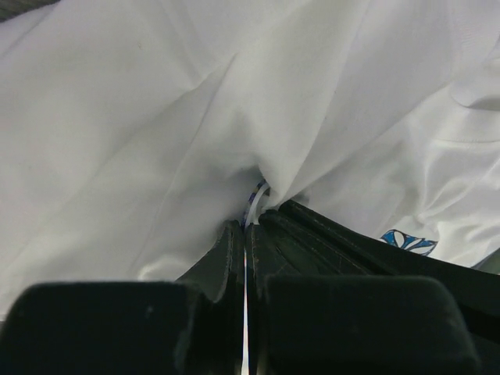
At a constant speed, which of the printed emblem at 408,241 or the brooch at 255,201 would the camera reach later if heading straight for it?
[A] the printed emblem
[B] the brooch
[A]
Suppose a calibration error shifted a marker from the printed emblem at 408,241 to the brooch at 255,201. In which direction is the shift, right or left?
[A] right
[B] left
[B]
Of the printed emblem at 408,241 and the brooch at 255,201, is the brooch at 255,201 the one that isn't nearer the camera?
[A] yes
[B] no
[B]
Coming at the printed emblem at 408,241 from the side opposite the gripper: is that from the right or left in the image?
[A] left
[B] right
[B]
